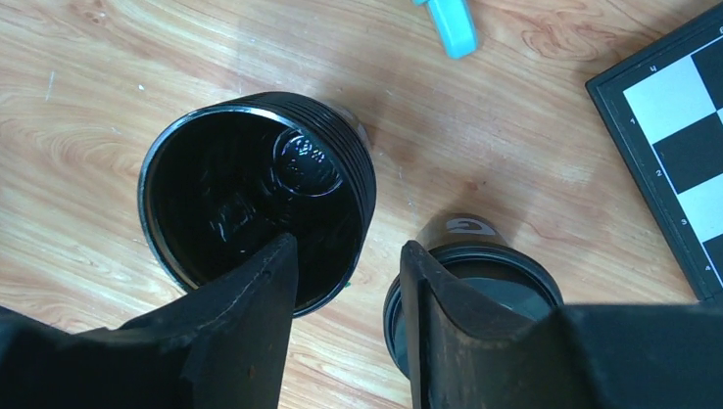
The estimated depth of the point at (342, 269) from the camera is 0.164 meters.
Relative to the camera, the point at (711, 122) sits at a depth of 0.229 meters.
Measured from the camera, the point at (617, 143) is 0.240 meters away.
Comparing the point at (721, 285) with the point at (654, 64), the nearer to the camera is the point at (654, 64).
The distance from the camera to the point at (41, 123) is 0.310 meters.
The point at (13, 182) lies at roughly 0.330 meters from the camera.
